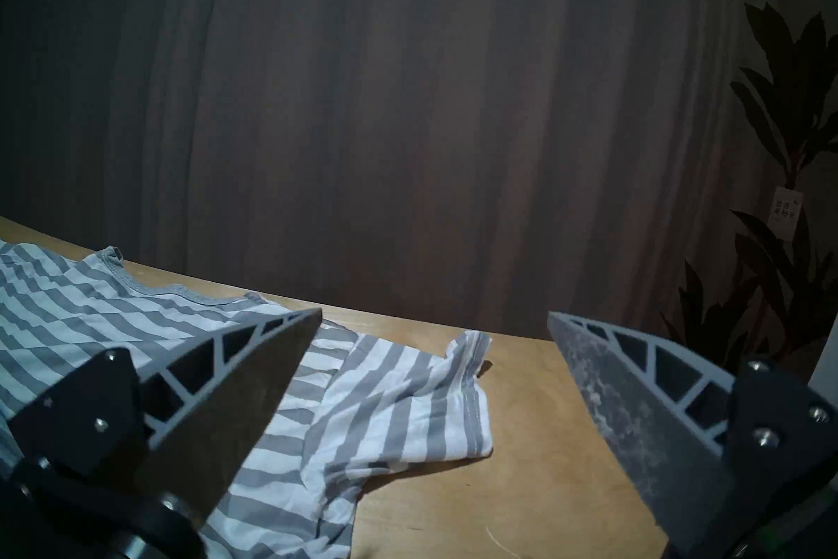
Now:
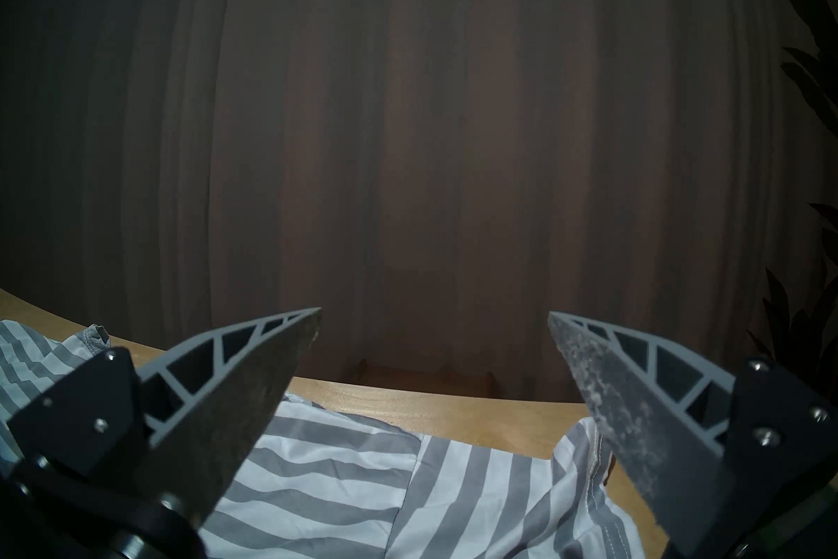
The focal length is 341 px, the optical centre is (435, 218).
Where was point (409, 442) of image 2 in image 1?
[351, 335]
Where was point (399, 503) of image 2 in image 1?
[338, 367]
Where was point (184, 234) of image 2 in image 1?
[165, 180]
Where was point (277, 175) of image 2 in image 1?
[257, 134]
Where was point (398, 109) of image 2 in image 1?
[373, 85]
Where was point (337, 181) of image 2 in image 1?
[312, 145]
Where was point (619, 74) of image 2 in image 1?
[573, 78]
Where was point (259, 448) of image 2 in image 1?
hidden
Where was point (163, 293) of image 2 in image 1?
[141, 234]
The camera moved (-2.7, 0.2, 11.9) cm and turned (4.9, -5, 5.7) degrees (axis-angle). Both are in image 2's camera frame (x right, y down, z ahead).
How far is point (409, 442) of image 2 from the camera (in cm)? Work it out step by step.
Same point in image 1: (351, 335)
Lens distortion: too large to triangulate
Depth ~ 23.4 cm
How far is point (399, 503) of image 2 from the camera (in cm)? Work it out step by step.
Same point in image 1: (338, 367)
Lens distortion: too large to triangulate
Depth ~ 18.3 cm
